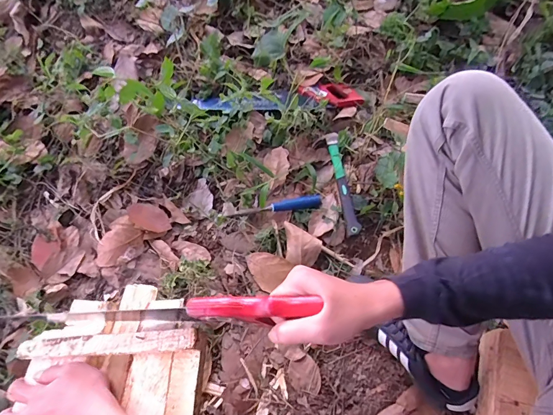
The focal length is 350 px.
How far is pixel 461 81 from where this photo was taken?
1.403 ft

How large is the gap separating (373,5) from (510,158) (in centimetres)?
78.7

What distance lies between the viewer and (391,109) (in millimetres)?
838

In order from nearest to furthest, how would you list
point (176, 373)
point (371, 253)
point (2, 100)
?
point (176, 373)
point (371, 253)
point (2, 100)

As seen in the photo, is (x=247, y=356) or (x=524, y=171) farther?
(x=247, y=356)

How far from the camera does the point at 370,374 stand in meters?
0.64

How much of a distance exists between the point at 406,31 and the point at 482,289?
2.520 ft

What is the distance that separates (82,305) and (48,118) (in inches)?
22.03

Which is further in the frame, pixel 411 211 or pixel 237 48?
pixel 237 48

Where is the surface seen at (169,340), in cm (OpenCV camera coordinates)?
(-12.4, 15.4, 40.5)

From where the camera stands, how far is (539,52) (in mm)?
808

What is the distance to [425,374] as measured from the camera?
0.56m

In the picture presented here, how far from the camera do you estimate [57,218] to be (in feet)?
2.43

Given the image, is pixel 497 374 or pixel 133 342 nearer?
pixel 133 342

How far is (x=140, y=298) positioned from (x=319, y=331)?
0.29m

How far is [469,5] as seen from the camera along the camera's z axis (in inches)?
32.79

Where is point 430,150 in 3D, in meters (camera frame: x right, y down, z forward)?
(0.204, -0.076, 0.461)

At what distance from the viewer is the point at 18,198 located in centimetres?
78.5

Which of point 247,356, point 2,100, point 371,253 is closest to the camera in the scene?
point 247,356

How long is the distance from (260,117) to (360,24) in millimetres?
414

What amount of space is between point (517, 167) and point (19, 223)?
0.90 metres

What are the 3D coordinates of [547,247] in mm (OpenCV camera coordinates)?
(266, 39, 341)

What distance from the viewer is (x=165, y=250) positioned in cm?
71.6
